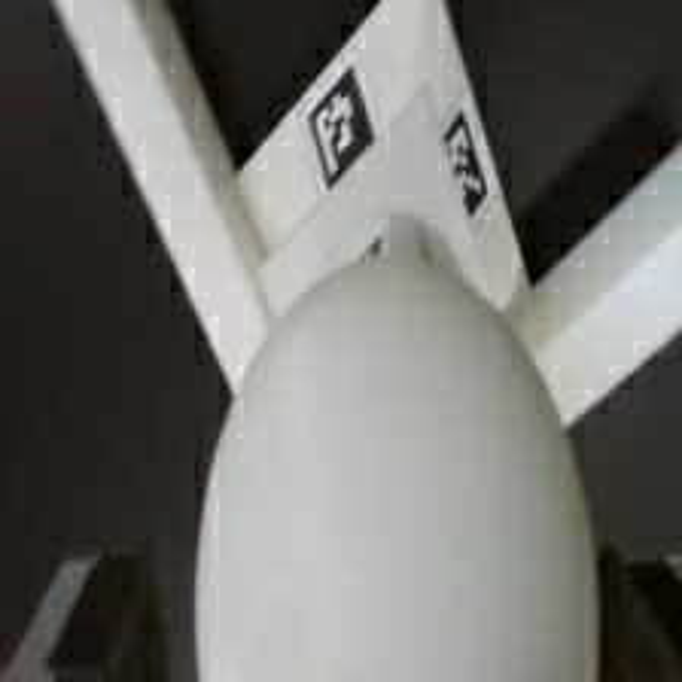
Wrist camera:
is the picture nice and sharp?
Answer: no, it's soft and a bit blocky
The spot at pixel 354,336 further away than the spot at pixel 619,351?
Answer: no
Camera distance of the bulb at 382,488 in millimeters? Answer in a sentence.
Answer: The distance between the lens and the bulb at 382,488 is 57 mm.
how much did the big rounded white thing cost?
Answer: can't tell from a photo
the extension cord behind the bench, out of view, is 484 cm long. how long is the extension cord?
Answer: it's 484 cm long.
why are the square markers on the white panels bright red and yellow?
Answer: they aren't, the markers are black and white.
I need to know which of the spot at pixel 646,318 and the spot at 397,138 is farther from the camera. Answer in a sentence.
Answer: Of the two, the spot at pixel 646,318 and the spot at 397,138, the farther is the spot at pixel 646,318.
